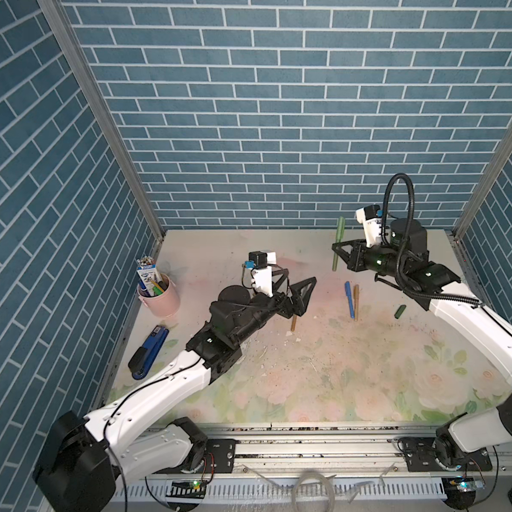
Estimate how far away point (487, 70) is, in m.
0.829
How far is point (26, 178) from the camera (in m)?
0.651
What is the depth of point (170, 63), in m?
0.810
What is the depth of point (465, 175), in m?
1.078
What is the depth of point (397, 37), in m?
0.765
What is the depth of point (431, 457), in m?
0.746
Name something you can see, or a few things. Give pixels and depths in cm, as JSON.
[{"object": "blue pen", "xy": [347, 286], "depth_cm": 106.8}, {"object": "box in pen cup", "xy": [149, 277], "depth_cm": 89.4}, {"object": "pink pen holder cup", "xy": [166, 304], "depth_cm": 95.1}, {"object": "blue stapler", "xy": [141, 363], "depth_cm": 86.5}]
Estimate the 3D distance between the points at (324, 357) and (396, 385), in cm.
21.0
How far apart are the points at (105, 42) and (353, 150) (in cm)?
71.5
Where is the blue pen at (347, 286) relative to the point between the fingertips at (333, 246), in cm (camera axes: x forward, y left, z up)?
29.6, -8.0, -12.4
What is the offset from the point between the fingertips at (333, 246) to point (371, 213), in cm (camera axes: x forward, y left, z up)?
-8.9, -7.2, 6.8
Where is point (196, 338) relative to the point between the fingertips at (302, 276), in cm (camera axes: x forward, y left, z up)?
-14.2, 19.6, -10.7
